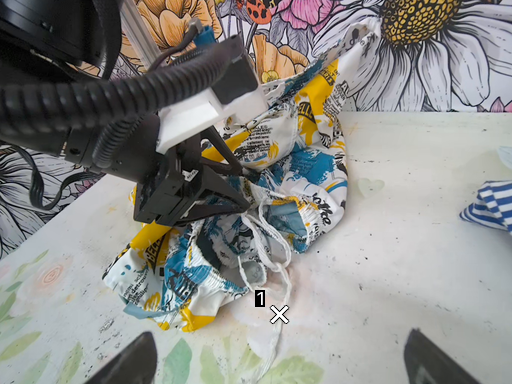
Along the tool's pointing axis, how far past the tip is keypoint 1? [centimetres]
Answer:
11.2
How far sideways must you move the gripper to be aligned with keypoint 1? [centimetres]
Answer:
0.2 right
